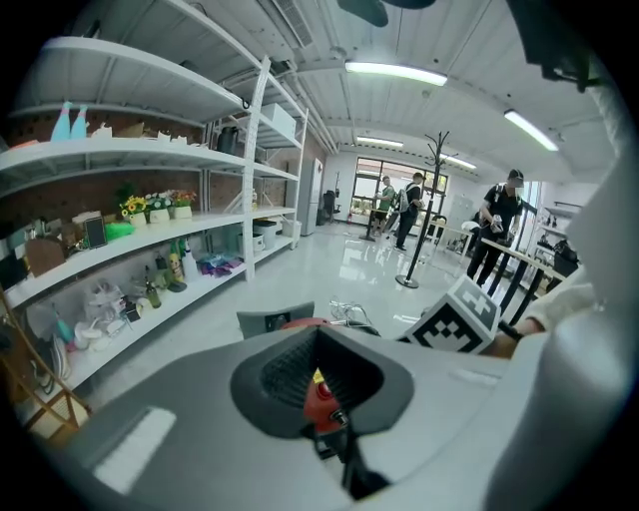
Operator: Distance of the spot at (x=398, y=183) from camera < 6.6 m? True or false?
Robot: True
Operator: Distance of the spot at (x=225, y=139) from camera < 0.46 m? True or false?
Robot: False
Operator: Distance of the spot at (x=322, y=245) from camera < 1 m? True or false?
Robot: False
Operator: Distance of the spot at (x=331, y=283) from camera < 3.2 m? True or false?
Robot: True
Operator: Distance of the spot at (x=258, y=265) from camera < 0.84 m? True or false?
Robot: False
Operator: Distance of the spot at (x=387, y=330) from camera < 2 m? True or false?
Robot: True
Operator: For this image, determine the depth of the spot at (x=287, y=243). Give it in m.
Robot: 1.96 m or so.
